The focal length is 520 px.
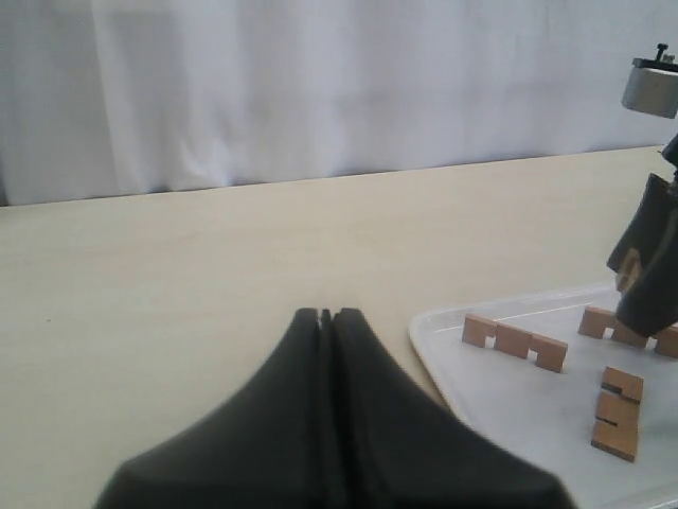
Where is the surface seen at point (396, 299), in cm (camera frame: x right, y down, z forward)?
(5.3, 6.1, 46.3)

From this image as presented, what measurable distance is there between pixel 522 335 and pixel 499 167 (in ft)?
1.294

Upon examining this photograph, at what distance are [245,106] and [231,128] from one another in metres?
0.034

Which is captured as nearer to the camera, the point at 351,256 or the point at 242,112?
the point at 351,256

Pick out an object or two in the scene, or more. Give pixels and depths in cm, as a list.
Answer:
- tray (510, 414): 34.8 cm

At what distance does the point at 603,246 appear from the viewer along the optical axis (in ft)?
1.773

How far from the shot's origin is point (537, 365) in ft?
1.270

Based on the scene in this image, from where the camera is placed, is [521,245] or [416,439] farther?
[521,245]

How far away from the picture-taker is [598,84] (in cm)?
72.8

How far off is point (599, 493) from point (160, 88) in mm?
576

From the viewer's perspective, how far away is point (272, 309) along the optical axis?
1.504 feet

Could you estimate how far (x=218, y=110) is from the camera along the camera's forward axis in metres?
0.646

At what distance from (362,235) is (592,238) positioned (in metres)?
0.243

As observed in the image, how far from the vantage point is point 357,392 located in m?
0.082

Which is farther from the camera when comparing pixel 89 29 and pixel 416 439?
pixel 89 29

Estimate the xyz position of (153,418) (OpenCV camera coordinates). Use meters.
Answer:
(-0.126, 0.128, 0.359)

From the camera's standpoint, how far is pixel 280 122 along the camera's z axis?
668 millimetres

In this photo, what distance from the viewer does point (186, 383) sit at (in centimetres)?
38.7
